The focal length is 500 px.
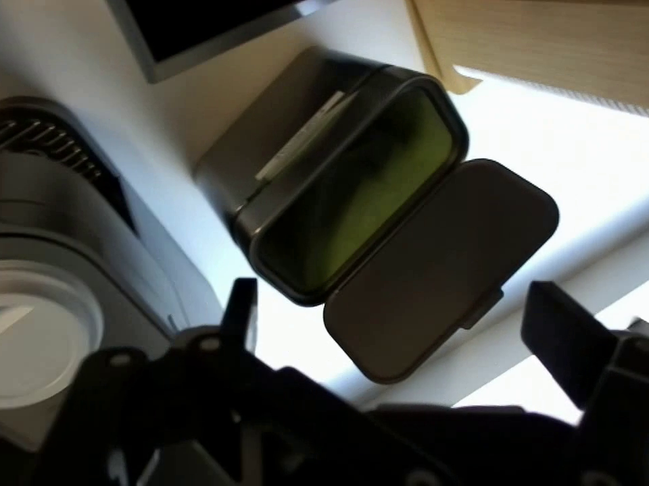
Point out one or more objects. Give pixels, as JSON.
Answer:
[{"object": "white cup lid", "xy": [6, 334]}]

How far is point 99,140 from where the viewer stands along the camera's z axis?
0.55m

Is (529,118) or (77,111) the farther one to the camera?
(529,118)

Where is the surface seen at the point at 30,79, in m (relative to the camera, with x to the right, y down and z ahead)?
(-0.304, -0.169, 0.498)

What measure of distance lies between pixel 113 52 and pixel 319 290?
1.105 feet

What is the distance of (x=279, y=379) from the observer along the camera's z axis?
0.309 feet

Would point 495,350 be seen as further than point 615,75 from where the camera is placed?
Yes

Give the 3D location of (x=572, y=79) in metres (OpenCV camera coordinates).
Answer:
(0.246, -0.162, 0.510)

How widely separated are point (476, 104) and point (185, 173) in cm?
44.2

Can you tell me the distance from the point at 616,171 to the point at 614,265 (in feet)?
0.68

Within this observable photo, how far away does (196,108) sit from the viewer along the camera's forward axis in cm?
58.5

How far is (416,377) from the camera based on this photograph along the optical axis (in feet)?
3.29

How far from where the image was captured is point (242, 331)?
0.12 metres

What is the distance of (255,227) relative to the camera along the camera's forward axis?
448 mm

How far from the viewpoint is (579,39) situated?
472mm

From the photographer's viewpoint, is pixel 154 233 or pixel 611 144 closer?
pixel 154 233

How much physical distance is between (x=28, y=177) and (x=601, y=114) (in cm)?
88.2

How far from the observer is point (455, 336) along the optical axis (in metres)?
1.02
